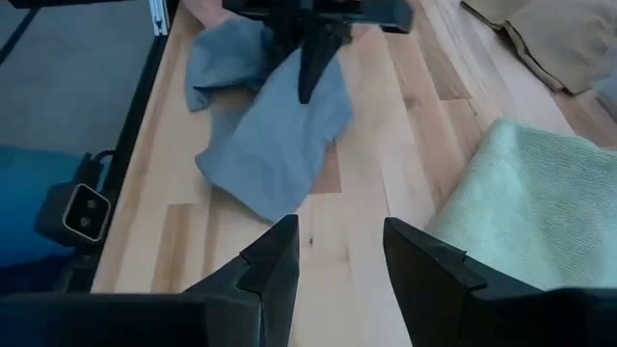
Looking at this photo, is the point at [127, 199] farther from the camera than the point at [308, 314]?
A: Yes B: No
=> A
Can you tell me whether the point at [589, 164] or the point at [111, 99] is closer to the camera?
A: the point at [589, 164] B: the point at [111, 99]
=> A
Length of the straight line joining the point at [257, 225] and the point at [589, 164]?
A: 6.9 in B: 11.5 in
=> B
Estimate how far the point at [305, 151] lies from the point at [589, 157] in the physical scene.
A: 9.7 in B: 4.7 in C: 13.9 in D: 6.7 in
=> A
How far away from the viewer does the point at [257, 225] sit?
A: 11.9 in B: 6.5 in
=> A
